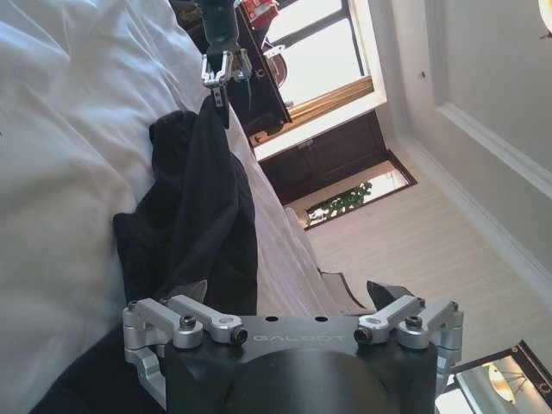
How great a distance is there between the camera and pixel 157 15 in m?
0.558

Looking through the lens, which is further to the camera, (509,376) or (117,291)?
(509,376)

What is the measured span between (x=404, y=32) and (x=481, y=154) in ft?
5.580

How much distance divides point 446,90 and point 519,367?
289.9 centimetres

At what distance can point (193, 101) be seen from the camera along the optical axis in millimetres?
600

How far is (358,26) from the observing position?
450.7 cm

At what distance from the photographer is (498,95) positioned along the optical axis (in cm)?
301.8

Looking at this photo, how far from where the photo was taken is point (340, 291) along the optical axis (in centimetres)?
389.6

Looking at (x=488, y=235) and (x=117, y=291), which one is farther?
(x=488, y=235)

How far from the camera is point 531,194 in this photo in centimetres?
295.0

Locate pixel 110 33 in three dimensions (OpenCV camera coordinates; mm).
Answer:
(-184, -202, 383)

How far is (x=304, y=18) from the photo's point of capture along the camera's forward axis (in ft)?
14.453

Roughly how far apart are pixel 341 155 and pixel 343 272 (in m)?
1.923

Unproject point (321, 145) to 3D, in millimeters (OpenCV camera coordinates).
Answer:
(746, -972, 5092)

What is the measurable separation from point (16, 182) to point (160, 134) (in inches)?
7.81

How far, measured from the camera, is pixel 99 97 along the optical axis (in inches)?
12.49

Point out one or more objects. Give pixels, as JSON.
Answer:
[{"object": "cloth", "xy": [194, 216]}]

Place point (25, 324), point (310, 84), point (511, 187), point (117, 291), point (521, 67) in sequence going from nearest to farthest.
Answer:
point (25, 324)
point (117, 291)
point (521, 67)
point (511, 187)
point (310, 84)
